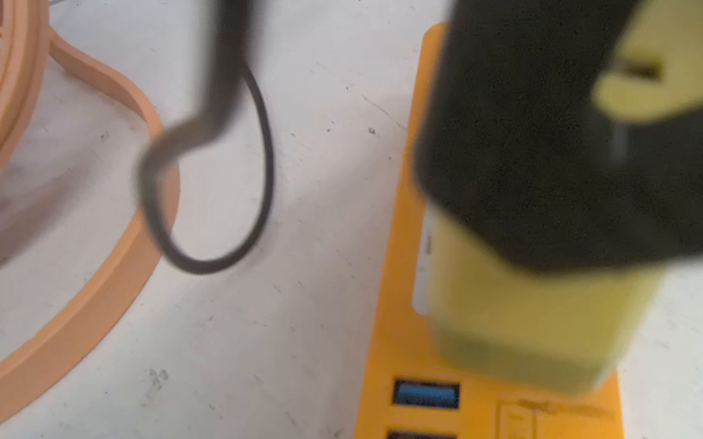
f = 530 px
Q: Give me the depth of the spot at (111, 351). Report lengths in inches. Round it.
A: about 6 in
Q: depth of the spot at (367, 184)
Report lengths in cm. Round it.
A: about 17 cm
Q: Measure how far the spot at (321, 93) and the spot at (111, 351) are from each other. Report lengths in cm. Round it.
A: about 11 cm
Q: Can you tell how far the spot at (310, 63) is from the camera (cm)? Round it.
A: about 21 cm
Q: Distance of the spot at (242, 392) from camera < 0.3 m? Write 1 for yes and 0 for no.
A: 1
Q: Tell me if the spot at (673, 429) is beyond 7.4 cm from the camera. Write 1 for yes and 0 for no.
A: 1
